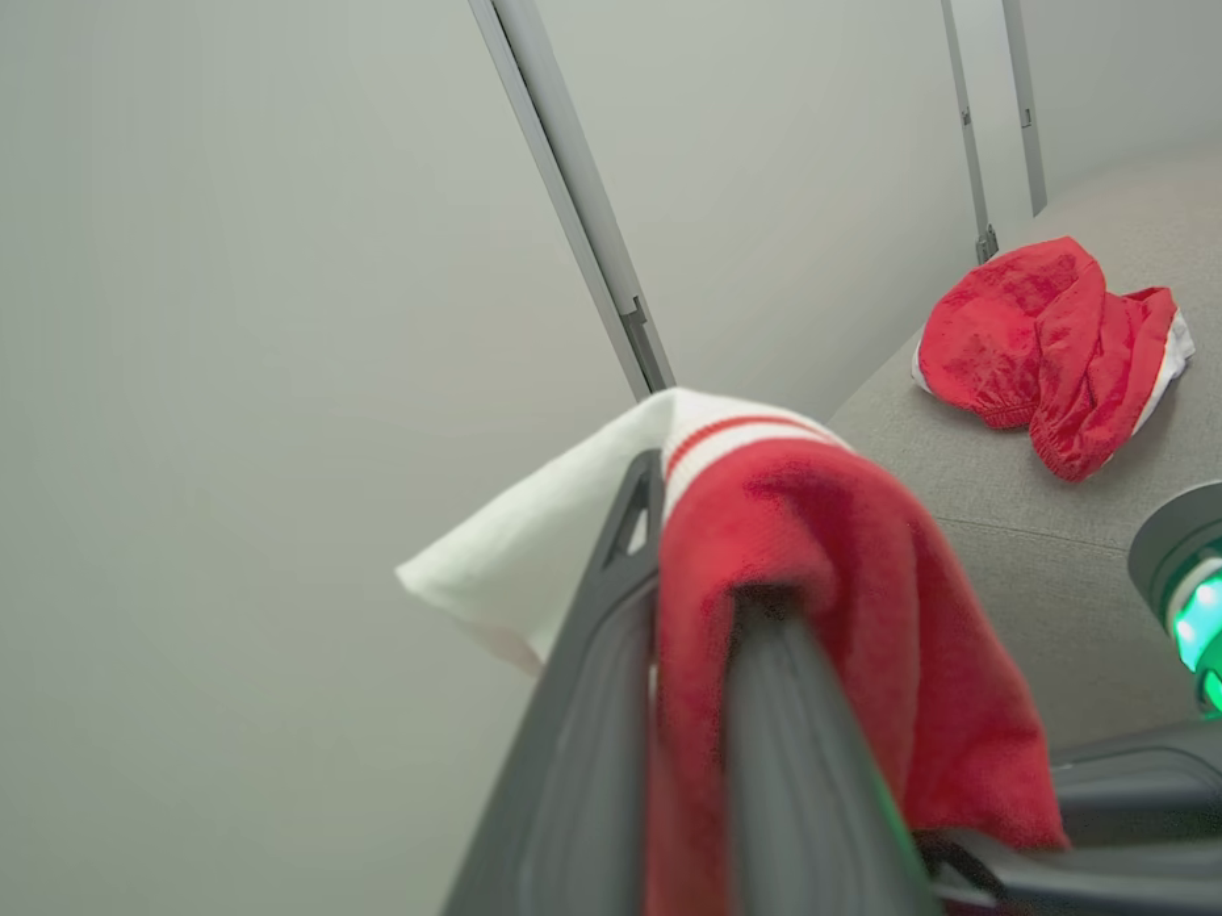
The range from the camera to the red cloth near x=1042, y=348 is 46.6 cm.
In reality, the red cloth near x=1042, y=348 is 13.7 cm wide.
